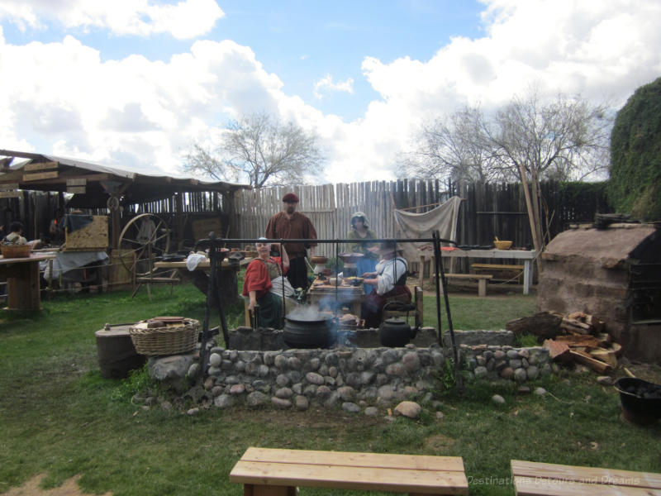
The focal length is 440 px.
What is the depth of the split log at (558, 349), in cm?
406.2
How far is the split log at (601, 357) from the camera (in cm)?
409.8
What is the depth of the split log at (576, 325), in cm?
458.2
